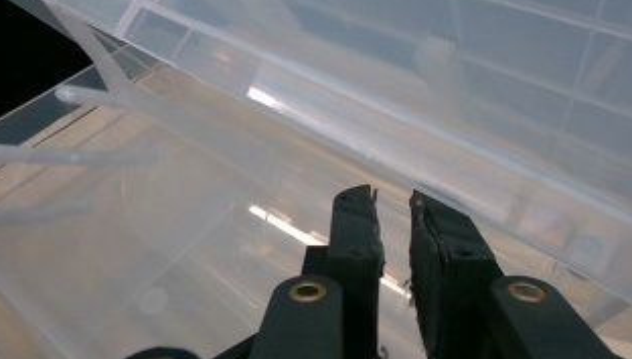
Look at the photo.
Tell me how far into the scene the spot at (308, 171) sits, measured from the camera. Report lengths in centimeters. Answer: It's about 44.6 centimeters away.
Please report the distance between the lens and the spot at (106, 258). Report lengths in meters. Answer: It's 0.399 meters away.
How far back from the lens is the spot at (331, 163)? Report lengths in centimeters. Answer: Close to 45.0 centimeters.
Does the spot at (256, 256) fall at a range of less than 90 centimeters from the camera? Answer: yes
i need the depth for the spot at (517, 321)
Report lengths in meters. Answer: The depth is 0.065 meters.
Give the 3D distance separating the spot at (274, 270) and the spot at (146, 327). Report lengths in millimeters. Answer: I'd say 107 millimeters.
